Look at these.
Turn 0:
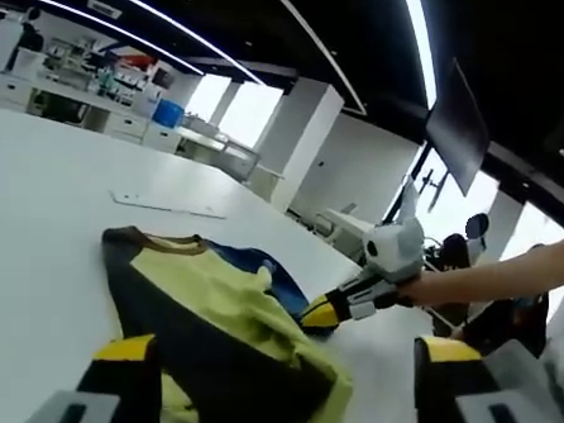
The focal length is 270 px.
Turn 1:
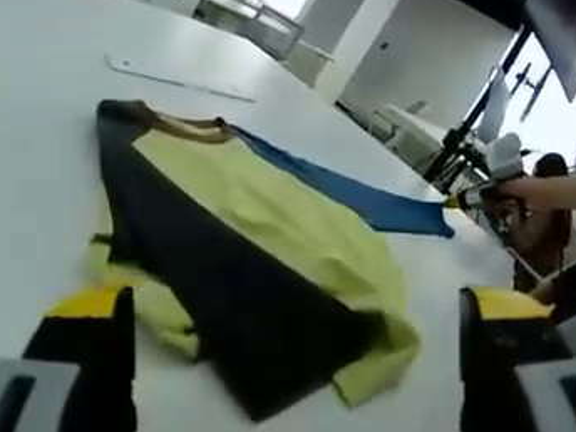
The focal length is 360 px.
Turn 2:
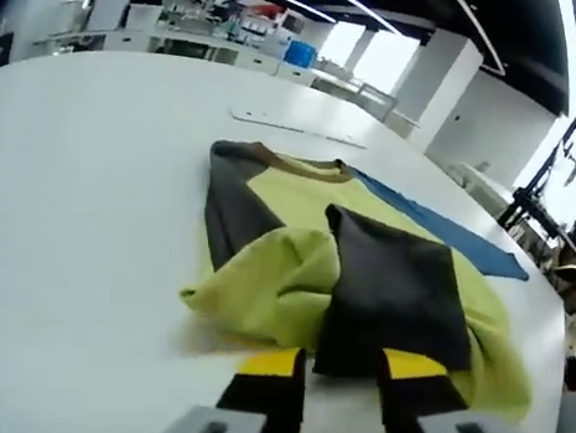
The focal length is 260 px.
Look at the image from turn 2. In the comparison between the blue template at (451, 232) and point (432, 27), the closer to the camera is the blue template at (451, 232).
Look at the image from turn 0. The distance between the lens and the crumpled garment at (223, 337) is 0.228 metres.
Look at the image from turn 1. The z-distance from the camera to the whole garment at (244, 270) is 0.243 metres.
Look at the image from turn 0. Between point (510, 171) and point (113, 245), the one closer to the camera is point (113, 245).
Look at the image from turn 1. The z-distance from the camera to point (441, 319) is 0.365 metres.
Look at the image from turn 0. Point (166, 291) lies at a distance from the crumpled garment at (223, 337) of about 0.092 metres.
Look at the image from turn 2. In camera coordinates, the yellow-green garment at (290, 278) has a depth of 0.123 metres.
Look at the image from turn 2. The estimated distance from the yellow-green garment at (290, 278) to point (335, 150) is 0.340 metres.
